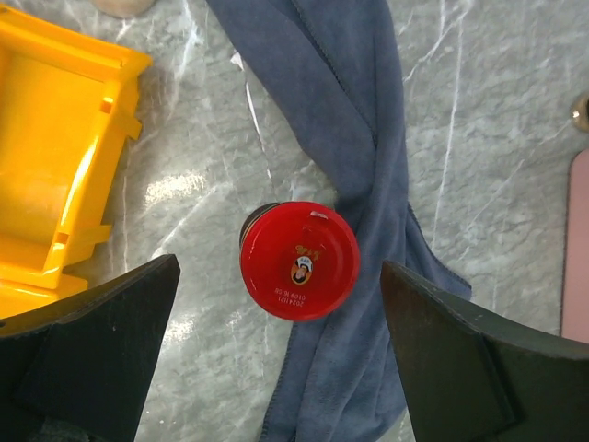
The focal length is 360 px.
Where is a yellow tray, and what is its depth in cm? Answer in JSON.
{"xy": [68, 83], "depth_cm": 29.2}
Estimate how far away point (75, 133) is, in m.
0.30
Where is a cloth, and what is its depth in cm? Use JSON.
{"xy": [324, 55], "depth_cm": 31.7}
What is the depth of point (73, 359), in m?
0.08
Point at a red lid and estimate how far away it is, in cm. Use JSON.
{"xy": [299, 249], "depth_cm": 19.3}
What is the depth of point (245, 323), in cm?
32.8
